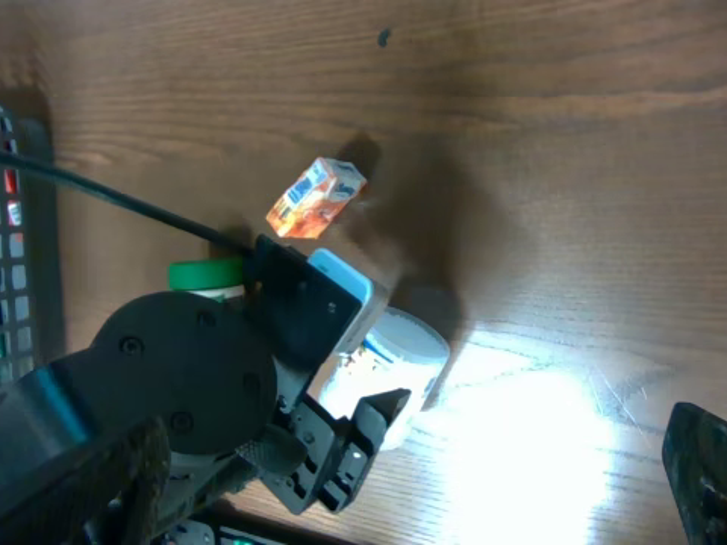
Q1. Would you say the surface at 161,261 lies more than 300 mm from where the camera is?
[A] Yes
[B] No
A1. [A]

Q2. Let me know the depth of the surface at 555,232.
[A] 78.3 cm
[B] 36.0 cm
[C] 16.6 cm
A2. [B]

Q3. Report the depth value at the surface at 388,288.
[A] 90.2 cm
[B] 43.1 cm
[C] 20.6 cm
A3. [B]

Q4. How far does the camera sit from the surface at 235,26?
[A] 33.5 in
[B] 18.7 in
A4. [B]

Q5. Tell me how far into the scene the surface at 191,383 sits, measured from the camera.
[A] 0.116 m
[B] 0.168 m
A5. [B]

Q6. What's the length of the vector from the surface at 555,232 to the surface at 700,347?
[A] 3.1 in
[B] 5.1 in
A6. [B]

